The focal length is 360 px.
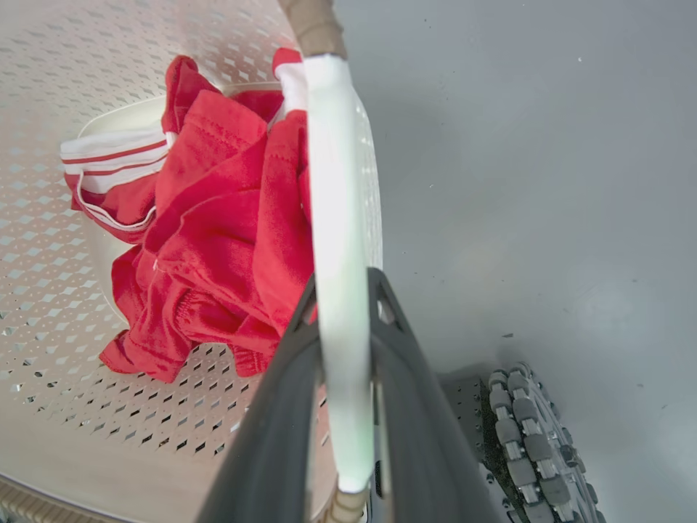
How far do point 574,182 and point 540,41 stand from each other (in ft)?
0.315

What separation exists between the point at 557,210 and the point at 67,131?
380 mm

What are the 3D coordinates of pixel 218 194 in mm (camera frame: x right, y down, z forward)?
(-62, -32, 169)

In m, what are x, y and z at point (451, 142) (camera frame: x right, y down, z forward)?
(0.076, -0.088, 0.264)

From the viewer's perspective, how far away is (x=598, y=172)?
23.9 centimetres

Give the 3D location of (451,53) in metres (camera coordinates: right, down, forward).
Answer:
(0.073, -0.147, 0.251)

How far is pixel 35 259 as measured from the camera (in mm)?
279

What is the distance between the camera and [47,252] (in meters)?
0.285

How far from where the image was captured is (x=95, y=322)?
0.982 feet

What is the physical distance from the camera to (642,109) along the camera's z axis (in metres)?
0.229

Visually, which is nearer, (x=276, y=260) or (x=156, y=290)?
(x=276, y=260)

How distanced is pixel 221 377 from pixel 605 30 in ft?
1.161

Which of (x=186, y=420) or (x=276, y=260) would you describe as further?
(x=186, y=420)

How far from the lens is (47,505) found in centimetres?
16.1

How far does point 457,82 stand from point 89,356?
35.2cm

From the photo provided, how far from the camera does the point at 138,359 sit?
0.876 ft

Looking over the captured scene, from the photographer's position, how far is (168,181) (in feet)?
0.578

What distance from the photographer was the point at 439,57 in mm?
254

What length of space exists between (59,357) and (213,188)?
0.724ft

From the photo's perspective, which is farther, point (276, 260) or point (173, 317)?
point (173, 317)

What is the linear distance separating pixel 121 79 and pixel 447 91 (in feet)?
0.764
